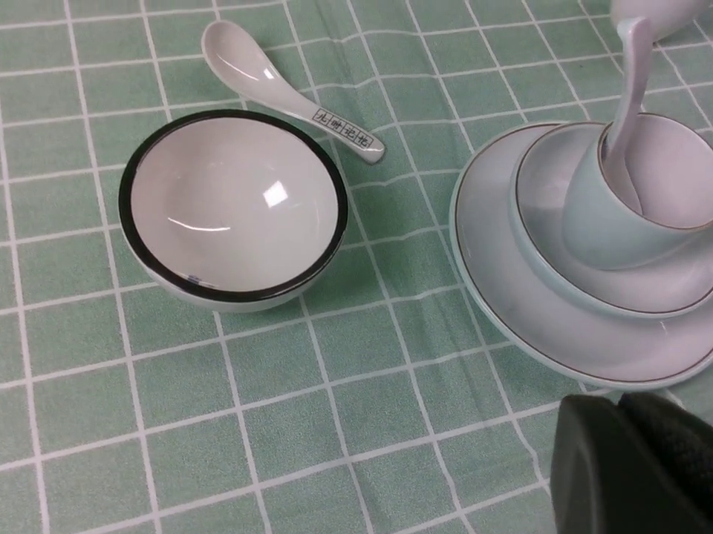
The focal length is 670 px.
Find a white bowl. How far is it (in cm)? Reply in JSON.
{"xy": [234, 199], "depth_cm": 36.6}
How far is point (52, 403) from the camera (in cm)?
32.9
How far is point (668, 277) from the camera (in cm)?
38.6
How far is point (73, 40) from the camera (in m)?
0.429
